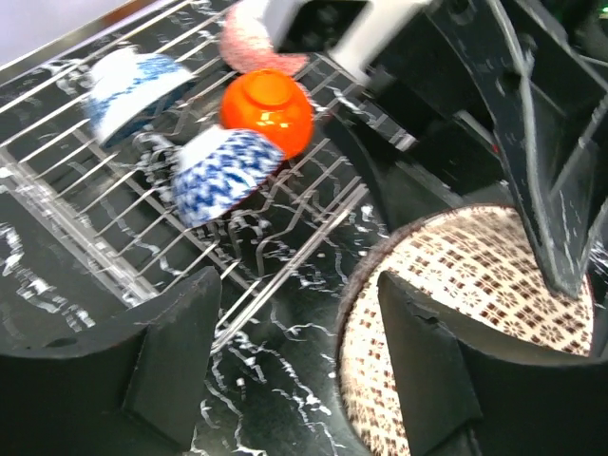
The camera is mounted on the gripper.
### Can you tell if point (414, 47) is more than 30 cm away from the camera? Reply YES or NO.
NO

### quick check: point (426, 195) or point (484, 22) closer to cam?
point (484, 22)

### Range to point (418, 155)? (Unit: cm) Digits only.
21.4

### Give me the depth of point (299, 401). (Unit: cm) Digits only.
35.5

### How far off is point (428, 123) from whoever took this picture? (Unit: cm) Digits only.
20.0

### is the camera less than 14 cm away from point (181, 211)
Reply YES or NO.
NO

